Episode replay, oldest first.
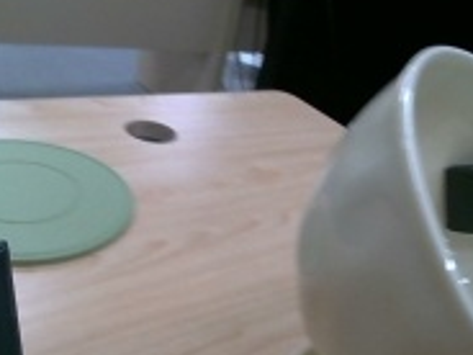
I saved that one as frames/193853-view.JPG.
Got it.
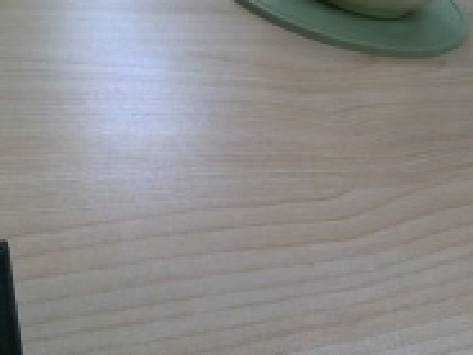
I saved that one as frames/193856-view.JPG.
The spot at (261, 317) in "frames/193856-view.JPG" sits 14.9 cm from the camera.
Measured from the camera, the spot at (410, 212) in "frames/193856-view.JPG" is 19.7 cm away.
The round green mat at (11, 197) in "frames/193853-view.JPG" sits 38.5 cm from the camera.
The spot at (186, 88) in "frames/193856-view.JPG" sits 22.9 cm from the camera.
